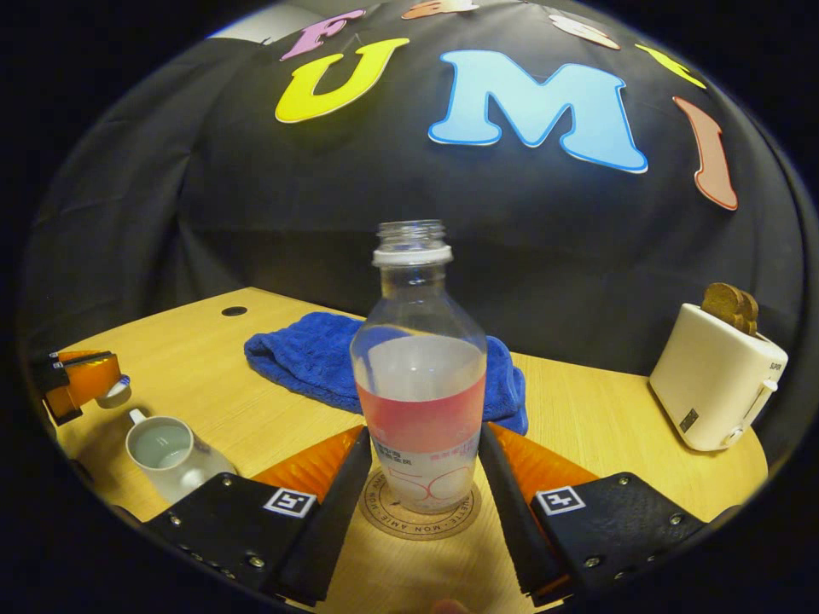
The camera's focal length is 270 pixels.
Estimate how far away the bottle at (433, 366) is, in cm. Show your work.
Real size ≈ 5.2 cm
Opposite edges: (353, 366), (485, 366)
Apparent size = 485 - 353 = 132 px
Depth = focal length × real size / apparent size = 270 × 5.2 / 132 = 10.6 cm
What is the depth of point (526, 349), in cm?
42.9
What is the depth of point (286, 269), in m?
0.56
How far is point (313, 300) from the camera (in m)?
0.56
